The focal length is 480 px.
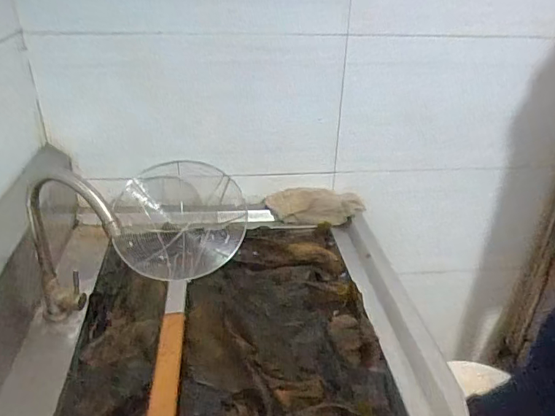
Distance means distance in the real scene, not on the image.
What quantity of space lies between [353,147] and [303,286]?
0.386 metres

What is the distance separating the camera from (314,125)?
1.023 meters

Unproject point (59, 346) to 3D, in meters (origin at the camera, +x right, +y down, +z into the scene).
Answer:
(-0.317, 0.203, 0.697)

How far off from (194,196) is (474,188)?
0.665m

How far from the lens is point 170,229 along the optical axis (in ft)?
3.104

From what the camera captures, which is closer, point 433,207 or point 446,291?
point 433,207

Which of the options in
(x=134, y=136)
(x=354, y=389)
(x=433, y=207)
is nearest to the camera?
(x=354, y=389)

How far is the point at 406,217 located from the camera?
1.179m

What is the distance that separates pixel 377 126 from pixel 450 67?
20.7 cm

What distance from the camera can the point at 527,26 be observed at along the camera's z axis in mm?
1068

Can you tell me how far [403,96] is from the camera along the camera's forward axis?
3.342 feet

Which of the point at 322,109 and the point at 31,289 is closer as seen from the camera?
the point at 31,289

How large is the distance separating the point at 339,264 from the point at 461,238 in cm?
49.3

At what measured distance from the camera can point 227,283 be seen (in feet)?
2.645

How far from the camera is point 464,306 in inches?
52.58

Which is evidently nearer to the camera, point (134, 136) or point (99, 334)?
point (99, 334)

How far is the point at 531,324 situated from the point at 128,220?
1.154m

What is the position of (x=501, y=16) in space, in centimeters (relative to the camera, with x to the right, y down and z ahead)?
(47.3, -40.4, 101.1)

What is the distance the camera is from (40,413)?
613 mm

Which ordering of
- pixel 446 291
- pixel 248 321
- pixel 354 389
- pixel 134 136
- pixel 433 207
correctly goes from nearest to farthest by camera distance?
pixel 354 389, pixel 248 321, pixel 134 136, pixel 433 207, pixel 446 291

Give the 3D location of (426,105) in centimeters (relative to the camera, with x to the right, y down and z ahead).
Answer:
(33.9, -23.3, 108.5)

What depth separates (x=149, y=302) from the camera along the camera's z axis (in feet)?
2.541

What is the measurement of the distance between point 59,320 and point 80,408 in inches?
6.86
